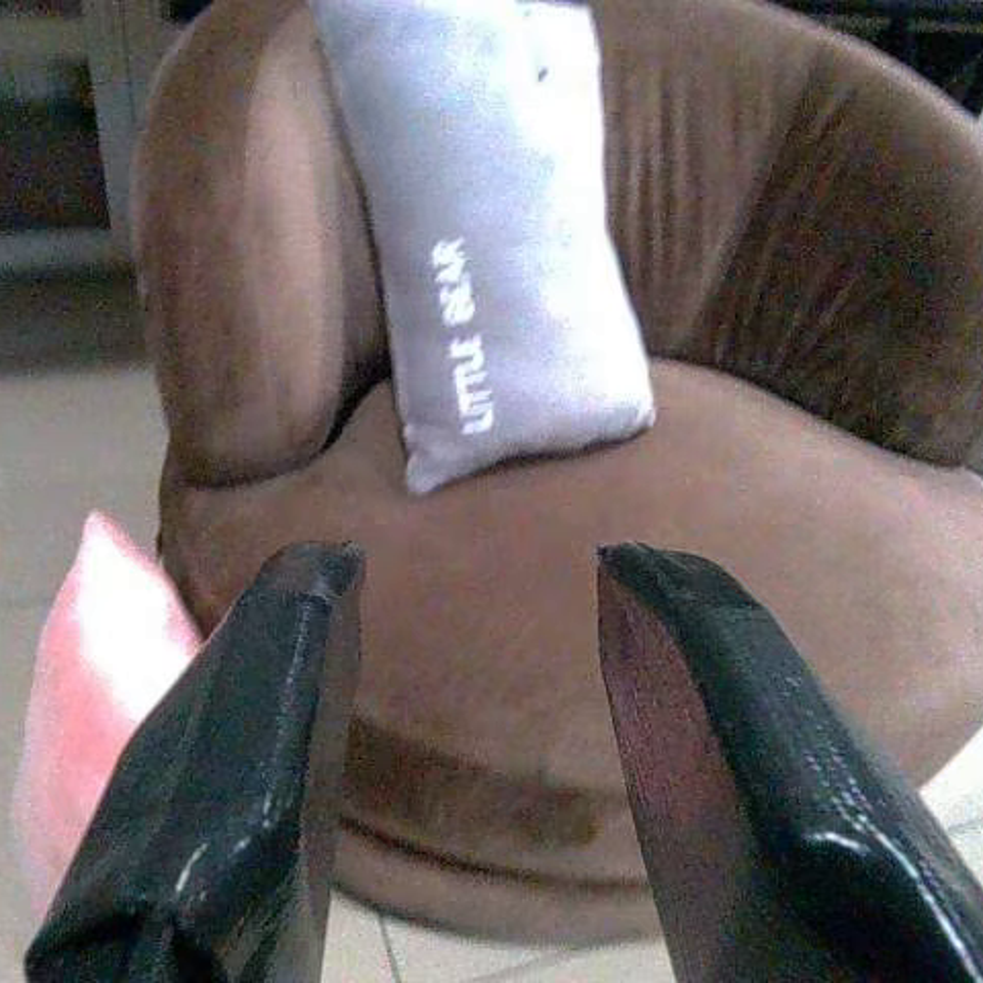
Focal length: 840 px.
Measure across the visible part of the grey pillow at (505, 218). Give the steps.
Real size: about 20.0 cm
Opposite edges: (377, 244), (604, 198)
Size in the image = sqrt((604 - 377)^2 + (244 - 198)^2) = 232 px
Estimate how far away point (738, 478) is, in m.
0.730
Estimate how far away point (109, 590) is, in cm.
62.2
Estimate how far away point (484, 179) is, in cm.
64.9
